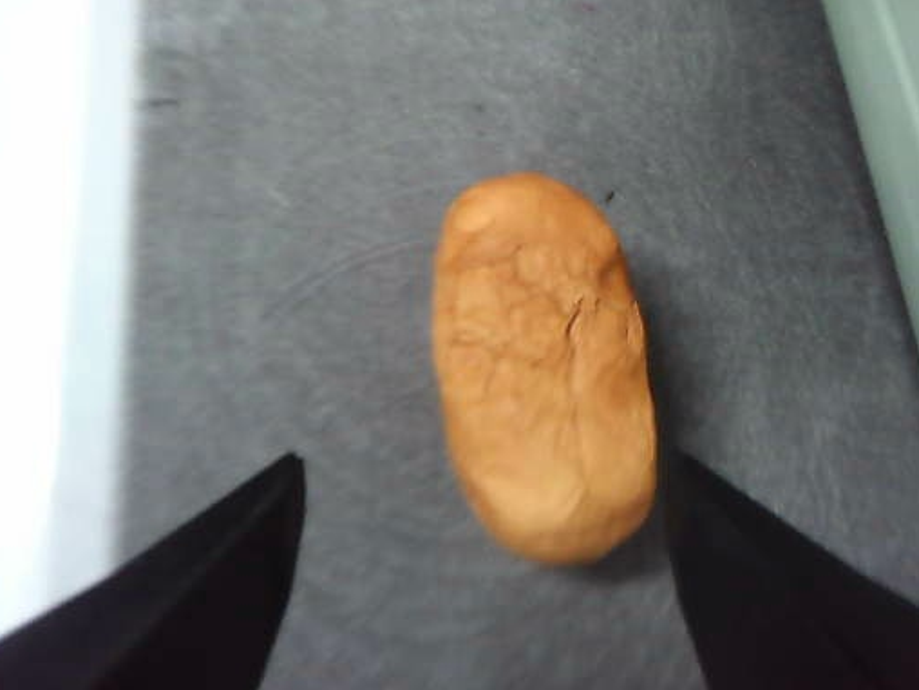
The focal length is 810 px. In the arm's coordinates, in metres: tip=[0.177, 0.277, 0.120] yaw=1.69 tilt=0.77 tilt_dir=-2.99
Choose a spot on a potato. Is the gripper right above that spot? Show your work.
Potato: pixel (538, 361)
Where the gripper would land: (488, 526)
Gap right in the picture ≈ 0.011 m
Gap up in the picture ≈ 0.035 m
Picture right, in the arm's axes = (cos(yaw), sin(yaw)) = (cos(1.69), sin(1.69)) = (-0.119, 0.993)
Picture up, in the arm's axes = (-sin(yaw), cos(yaw)) = (-0.993, -0.119)
Move = gap right · picture right + gap up · picture up = 0.011 · (-0.119, 0.993) + 0.035 · (-0.993, -0.119) = (-0.036, 0.007) m
Goal = tip + move = (0.177, 0.277) + (-0.036, 0.007) = (0.141, 0.284) m
Distance to move = √((-0.036)² + 0.007²) = 0.037 m
Lined up (within 0.02 m)? 0.037 ≥ 0.02, so no
